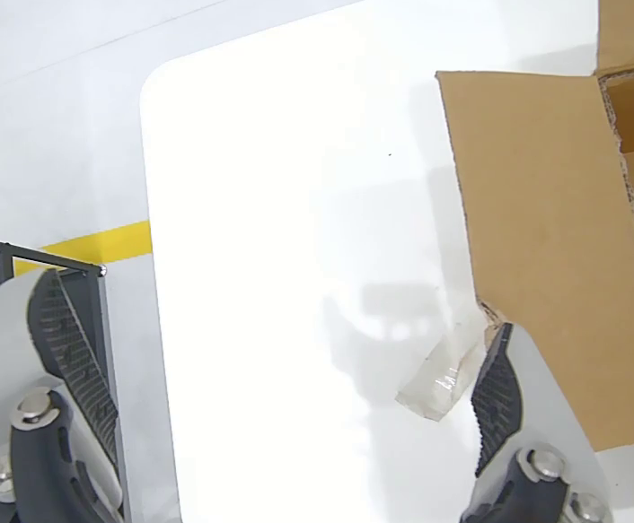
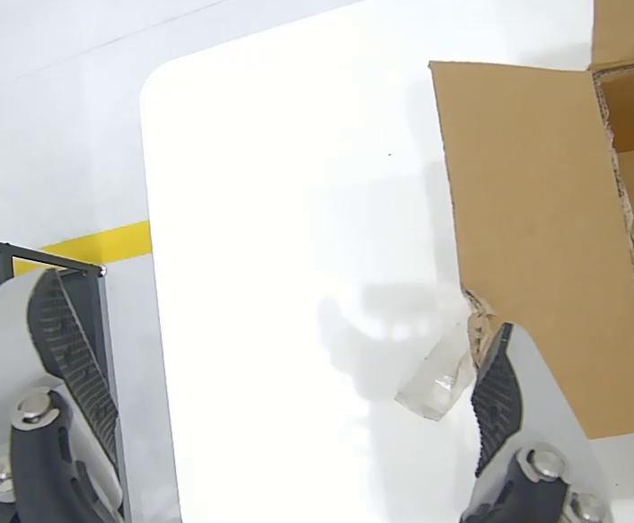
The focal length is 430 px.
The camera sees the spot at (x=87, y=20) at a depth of 1.346 m.
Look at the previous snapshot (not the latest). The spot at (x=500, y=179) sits 0.269 m from the camera.
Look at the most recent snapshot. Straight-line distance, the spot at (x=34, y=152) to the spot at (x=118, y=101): 0.325 m.
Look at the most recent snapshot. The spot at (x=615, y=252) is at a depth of 0.279 m.
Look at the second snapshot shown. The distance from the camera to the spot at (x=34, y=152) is 1.284 m.
